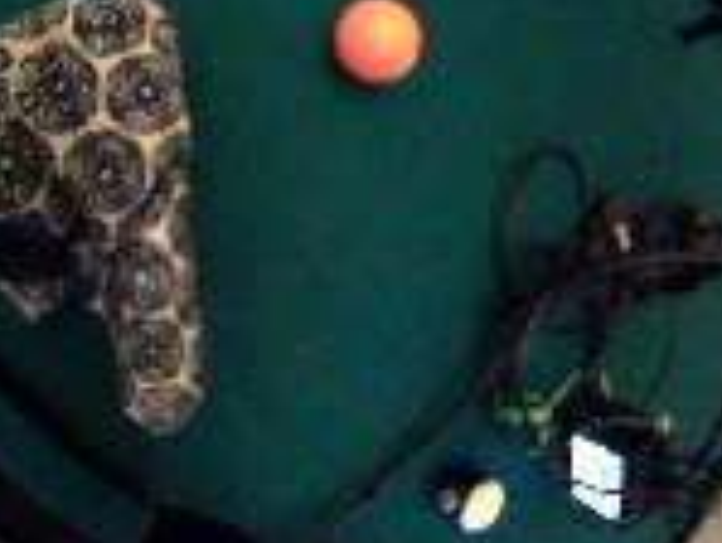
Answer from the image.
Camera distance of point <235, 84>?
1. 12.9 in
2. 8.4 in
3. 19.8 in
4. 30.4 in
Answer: 2
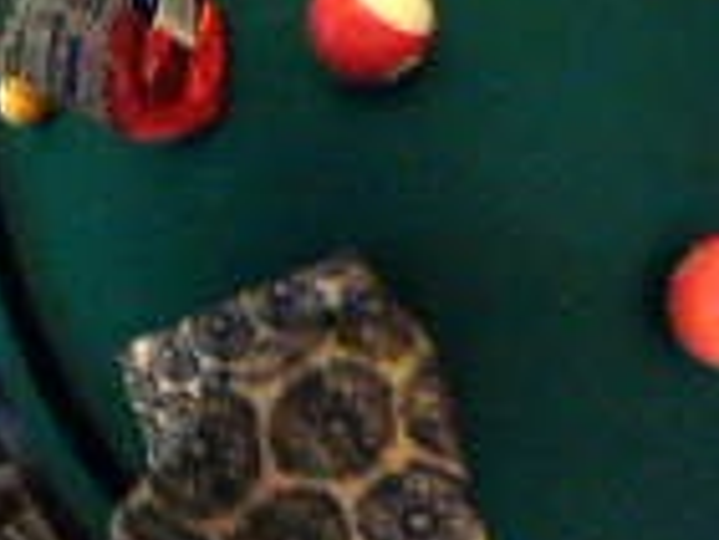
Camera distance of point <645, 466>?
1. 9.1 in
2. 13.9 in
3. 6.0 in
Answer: 3
